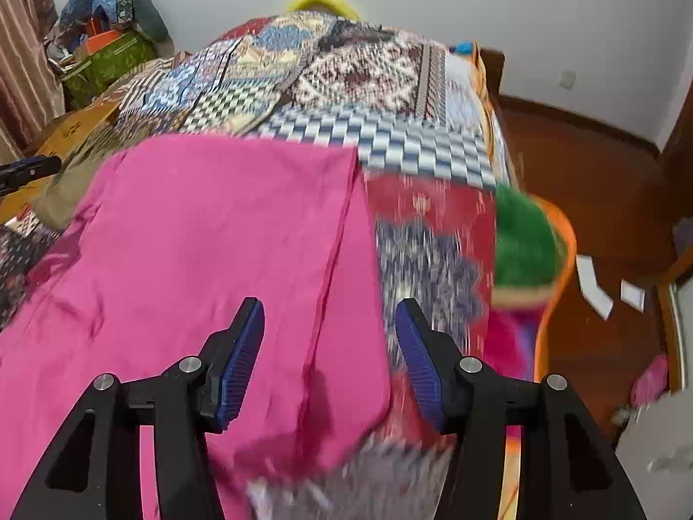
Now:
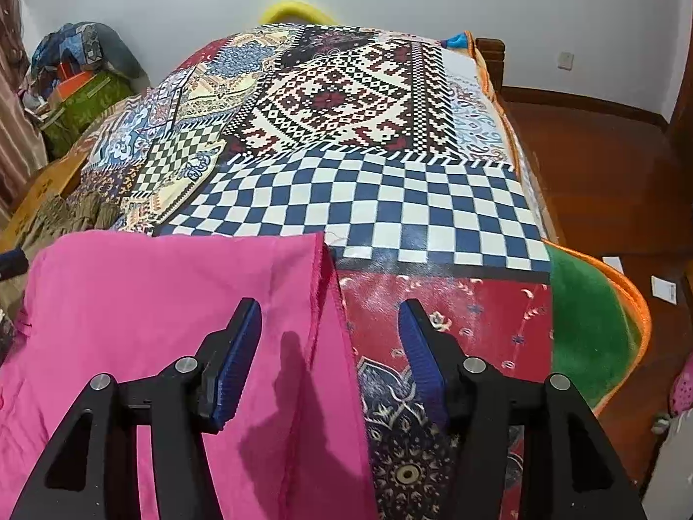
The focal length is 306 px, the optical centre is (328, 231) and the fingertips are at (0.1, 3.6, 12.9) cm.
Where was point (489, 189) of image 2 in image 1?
[461, 142]
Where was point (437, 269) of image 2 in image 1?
[423, 177]
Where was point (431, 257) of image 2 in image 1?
[420, 171]
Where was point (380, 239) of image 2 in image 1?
[390, 158]
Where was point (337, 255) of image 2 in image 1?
[363, 163]
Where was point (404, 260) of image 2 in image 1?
[404, 170]
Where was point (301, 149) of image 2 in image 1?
[339, 106]
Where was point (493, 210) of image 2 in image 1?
[462, 153]
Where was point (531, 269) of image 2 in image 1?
[483, 188]
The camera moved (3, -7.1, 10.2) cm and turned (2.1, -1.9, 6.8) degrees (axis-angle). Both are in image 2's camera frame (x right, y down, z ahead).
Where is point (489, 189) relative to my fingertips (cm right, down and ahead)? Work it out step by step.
In image 1: (461, 142)
Lens distortion: too large to triangulate
Depth ≈ 19.9 cm
Right of the camera ≈ 11.7 cm
Down from the camera ≈ -3.1 cm
From the fingertips = (right, down, depth) − fingertips = (11.7, -3.1, 19.9) − (0.1, 3.6, 12.9) = (11.6, -6.7, 7.0) cm
If I closed now, would that point be between the fingertips? no
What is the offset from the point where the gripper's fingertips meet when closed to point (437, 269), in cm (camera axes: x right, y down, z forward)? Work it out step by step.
In image 1: (423, 177)
Lens distortion: too large to triangulate
Depth ≈ 16.3 cm
Right of the camera ≈ 6.1 cm
Down from the camera ≈ 2.1 cm
From the fingertips = (right, down, depth) − fingertips = (6.1, 2.1, 16.3) − (0.1, 3.6, 12.9) = (6.0, -1.5, 3.4) cm
If I closed now, would that point be between the fingertips? no
